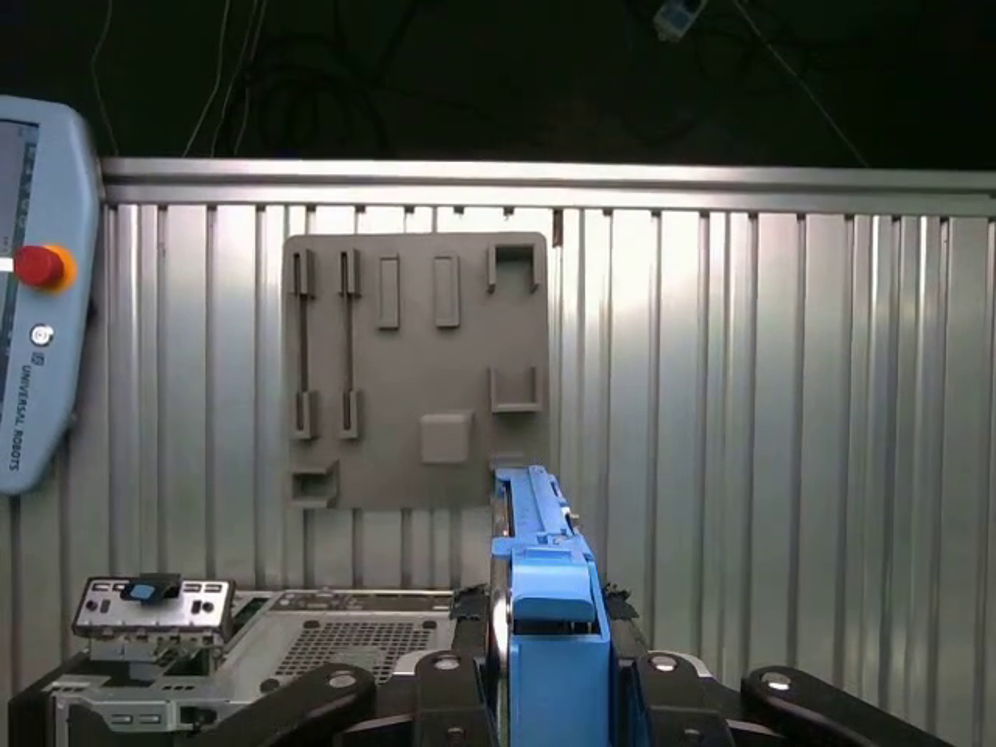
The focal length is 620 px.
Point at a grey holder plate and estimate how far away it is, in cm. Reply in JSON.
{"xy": [416, 375], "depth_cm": 48.7}
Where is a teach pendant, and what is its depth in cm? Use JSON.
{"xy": [39, 312], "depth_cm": 45.3}
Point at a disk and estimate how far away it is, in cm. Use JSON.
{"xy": [543, 578], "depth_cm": 13.2}
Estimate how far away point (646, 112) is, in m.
1.31
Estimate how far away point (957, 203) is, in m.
0.50
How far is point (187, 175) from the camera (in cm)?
48.9
